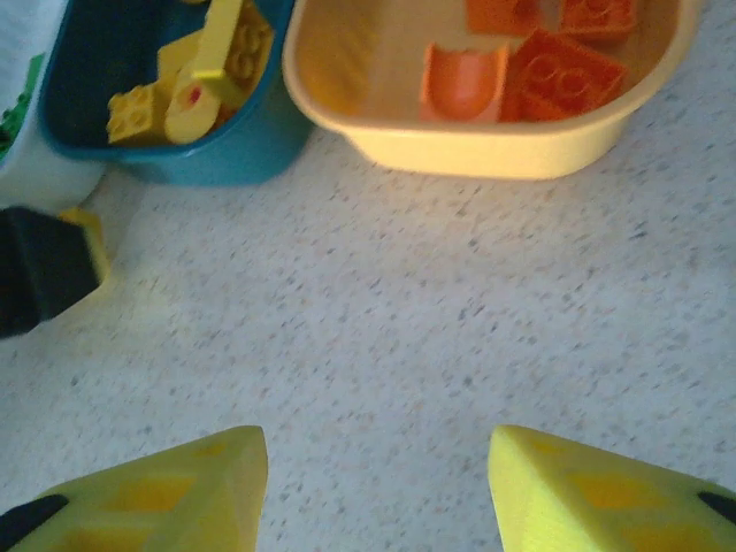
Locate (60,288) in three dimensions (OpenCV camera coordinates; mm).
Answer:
(-161, 4, 232)

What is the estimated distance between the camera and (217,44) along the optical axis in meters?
0.225

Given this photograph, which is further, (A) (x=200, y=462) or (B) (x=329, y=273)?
(B) (x=329, y=273)

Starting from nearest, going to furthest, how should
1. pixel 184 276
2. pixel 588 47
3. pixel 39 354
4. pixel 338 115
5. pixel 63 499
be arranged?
pixel 63 499
pixel 338 115
pixel 588 47
pixel 184 276
pixel 39 354

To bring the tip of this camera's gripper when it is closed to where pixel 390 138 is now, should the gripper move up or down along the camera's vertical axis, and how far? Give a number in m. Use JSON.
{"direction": "up", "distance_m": 0.096}

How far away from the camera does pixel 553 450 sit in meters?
0.076

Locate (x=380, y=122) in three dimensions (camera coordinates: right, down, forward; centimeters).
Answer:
(0.4, -6.4, 18.2)

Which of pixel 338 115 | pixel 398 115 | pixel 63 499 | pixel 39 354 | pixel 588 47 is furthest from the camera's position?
pixel 39 354

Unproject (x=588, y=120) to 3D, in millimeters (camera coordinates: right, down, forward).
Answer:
(75, -55, 154)

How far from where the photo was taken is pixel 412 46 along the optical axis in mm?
260

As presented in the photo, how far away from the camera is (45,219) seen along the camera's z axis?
0.762 ft

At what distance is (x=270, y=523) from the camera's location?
8.92 inches

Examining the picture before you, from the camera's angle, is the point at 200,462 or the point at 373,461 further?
the point at 373,461

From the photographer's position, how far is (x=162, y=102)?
27.4 centimetres

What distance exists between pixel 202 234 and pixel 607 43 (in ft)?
0.803

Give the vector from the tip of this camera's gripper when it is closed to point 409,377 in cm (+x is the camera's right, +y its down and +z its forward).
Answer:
(1.8, 1.3, 12.8)

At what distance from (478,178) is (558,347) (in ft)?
0.305

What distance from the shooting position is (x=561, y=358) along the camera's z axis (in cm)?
20.0

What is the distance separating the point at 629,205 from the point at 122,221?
0.311 metres

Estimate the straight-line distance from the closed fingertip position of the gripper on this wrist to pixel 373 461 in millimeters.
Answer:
135

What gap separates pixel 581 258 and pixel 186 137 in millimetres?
224

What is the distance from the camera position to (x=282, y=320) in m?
0.252

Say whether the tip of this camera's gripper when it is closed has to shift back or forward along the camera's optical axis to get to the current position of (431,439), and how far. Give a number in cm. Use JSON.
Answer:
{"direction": "forward", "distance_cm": 11.8}

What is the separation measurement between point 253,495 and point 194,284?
215 mm

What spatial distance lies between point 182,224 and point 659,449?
28.5 cm

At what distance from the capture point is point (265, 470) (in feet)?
0.307
